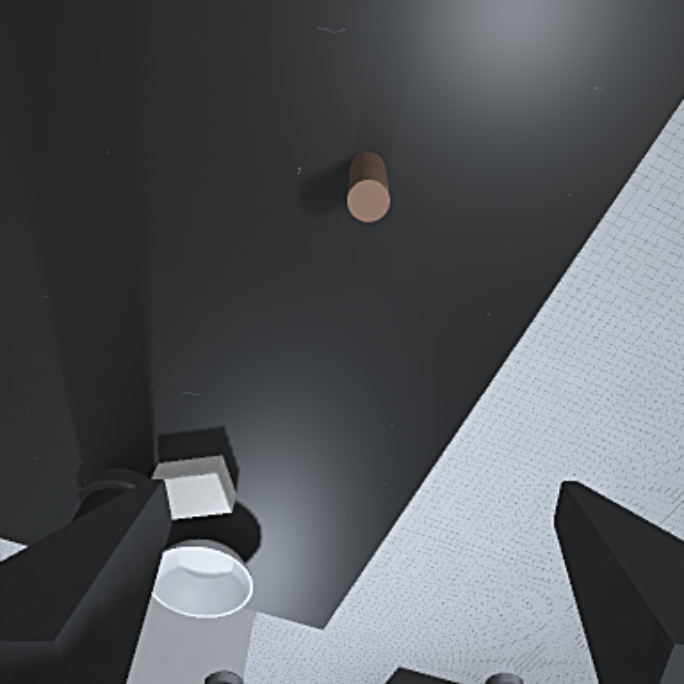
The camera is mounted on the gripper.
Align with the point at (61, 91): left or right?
left
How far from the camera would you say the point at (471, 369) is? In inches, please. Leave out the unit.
21.4
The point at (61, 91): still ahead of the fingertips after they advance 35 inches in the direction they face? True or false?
False.
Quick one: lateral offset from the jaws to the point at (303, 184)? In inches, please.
left: 1.8
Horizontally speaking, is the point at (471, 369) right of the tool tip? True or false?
True.
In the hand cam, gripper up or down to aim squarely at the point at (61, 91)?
up
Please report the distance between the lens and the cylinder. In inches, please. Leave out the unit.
14.9
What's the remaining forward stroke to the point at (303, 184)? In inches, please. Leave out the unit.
14.7
